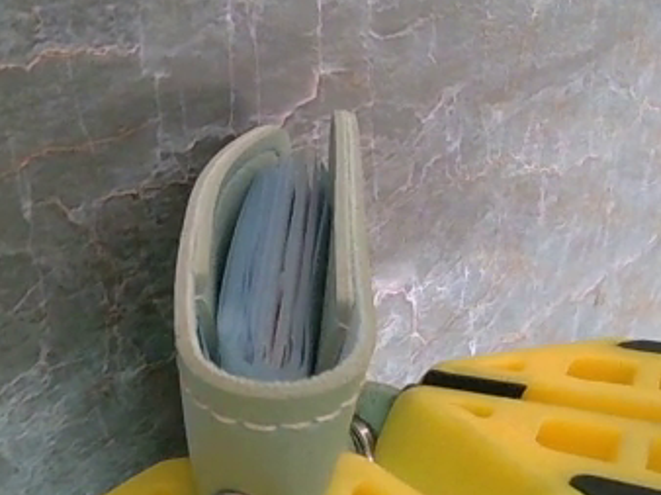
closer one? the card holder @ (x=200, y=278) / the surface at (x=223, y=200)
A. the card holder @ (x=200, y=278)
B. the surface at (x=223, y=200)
A. the card holder @ (x=200, y=278)
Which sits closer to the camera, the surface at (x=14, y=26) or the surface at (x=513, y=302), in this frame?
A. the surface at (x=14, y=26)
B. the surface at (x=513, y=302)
A. the surface at (x=14, y=26)
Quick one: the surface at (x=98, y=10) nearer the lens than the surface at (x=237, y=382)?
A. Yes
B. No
B. No
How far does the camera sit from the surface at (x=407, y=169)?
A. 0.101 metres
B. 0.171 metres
B. 0.171 metres
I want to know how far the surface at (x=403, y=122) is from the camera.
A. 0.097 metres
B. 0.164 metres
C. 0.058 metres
B. 0.164 metres
